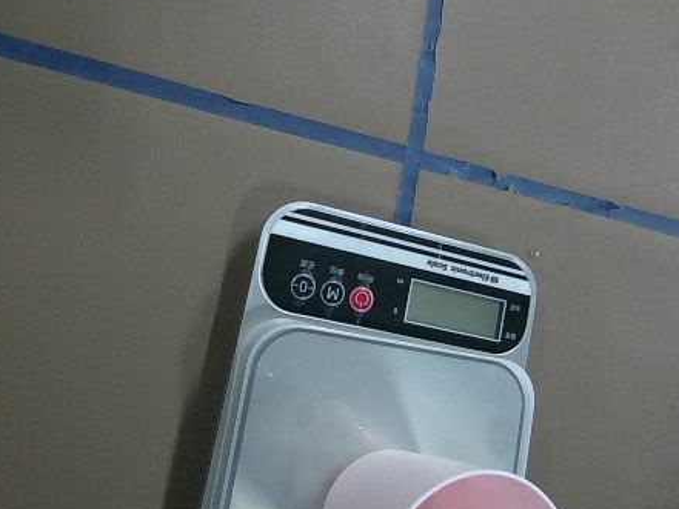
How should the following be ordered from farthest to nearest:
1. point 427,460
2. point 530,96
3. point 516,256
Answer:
point 530,96, point 516,256, point 427,460

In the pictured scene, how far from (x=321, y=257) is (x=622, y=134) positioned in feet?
0.682

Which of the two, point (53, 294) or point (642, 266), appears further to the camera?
point (642, 266)

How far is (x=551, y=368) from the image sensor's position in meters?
0.392

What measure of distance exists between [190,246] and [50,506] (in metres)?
0.122

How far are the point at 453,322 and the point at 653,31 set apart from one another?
230 millimetres

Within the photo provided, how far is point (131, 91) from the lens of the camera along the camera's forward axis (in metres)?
0.320

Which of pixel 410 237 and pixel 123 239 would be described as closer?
pixel 123 239

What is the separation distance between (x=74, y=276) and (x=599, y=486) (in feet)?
0.979

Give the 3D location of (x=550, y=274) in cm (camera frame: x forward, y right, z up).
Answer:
(39.5, 11.7, -1.1)

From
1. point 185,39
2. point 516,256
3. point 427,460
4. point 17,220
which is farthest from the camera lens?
point 516,256

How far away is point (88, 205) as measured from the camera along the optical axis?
312mm

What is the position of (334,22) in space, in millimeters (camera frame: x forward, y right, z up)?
(355, -2, 117)

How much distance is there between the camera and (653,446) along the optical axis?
414 millimetres

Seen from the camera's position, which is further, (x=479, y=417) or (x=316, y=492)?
(x=479, y=417)

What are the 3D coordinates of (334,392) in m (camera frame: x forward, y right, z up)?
(0.317, -0.002, -0.061)

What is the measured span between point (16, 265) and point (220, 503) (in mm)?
130

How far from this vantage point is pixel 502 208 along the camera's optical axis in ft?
1.264

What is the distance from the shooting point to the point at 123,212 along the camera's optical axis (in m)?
0.317

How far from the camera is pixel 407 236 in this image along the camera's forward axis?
1.135ft

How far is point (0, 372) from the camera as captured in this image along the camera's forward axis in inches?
11.77

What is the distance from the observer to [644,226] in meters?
0.419

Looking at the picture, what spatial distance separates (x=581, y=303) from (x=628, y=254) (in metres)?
0.045
